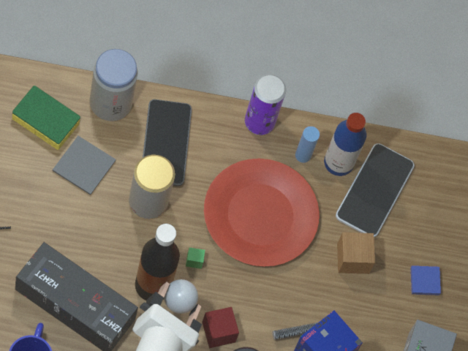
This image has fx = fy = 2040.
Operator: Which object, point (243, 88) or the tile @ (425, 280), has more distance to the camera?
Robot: point (243, 88)
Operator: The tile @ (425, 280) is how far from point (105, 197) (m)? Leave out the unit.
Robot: 0.55
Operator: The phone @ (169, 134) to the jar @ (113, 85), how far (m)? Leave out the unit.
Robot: 0.17
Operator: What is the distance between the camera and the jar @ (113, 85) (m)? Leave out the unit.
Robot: 3.31
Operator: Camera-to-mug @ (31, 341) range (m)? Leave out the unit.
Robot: 3.18
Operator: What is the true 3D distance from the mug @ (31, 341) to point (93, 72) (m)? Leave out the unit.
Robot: 0.46
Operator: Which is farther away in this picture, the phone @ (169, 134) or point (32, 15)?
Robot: point (32, 15)
